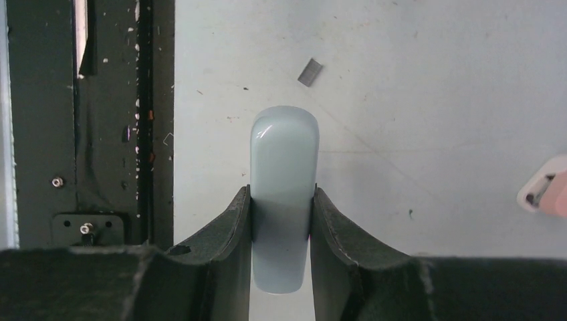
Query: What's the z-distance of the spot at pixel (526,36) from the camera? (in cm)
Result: It's 29.8 cm away.
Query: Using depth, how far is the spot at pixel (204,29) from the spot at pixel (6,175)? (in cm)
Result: It's about 24.4 cm.
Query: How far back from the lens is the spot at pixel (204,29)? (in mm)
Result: It's roughly 283 mm from the lens.
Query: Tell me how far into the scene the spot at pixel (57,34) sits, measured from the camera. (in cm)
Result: It's roughly 27.2 cm from the lens.
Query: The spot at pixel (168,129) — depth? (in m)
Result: 0.293 m.
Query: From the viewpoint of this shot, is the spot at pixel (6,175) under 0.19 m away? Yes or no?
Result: No
